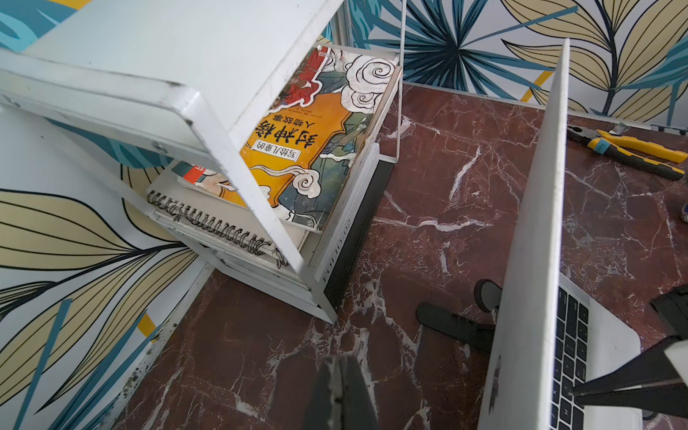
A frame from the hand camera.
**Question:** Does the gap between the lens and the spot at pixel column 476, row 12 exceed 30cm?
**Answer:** Yes.

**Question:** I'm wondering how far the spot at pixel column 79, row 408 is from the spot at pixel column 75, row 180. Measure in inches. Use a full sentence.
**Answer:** The spot at pixel column 75, row 180 and the spot at pixel column 79, row 408 are 11.4in apart.

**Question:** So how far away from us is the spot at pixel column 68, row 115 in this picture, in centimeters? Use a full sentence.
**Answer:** In this image, the depth of the spot at pixel column 68, row 115 is roughly 14.7cm.

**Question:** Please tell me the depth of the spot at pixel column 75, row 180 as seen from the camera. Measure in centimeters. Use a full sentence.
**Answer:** The z-distance from the camera to the spot at pixel column 75, row 180 is 30.4cm.

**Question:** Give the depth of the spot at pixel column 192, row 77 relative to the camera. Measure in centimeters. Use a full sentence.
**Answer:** The camera sees the spot at pixel column 192, row 77 at a depth of 14.8cm.

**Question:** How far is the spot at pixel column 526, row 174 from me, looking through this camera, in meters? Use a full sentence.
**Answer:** The distance between the lens and the spot at pixel column 526, row 174 is 0.499m.

